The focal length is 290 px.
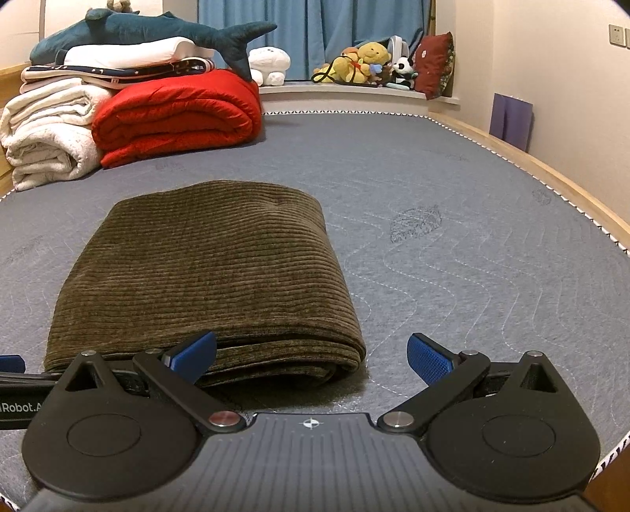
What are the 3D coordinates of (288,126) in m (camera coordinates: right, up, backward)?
(-0.104, 0.541, -1.044)

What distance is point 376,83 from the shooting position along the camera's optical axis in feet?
4.383

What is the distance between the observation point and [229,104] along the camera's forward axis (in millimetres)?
761

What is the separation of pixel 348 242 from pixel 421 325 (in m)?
0.167

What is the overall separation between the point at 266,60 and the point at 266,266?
1.334 metres

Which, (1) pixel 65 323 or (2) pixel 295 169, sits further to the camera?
(2) pixel 295 169

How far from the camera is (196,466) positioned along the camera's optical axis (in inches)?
1.65

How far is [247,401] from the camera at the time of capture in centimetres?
21.8

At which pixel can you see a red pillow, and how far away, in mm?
(435, 65), 1128 mm

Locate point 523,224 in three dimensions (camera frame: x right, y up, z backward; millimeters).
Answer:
(393, 82, -456)

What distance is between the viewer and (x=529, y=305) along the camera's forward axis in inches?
11.48

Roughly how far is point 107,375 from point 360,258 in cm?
33.0

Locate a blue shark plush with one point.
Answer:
(157, 29)

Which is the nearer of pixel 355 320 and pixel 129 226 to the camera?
pixel 355 320

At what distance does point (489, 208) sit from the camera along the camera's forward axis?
19.77 inches

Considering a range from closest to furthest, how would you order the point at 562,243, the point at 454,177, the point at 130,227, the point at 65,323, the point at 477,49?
the point at 65,323, the point at 130,227, the point at 562,243, the point at 454,177, the point at 477,49

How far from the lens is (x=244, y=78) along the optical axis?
0.874 metres

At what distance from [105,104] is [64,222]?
501 mm

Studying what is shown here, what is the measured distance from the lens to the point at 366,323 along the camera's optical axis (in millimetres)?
286
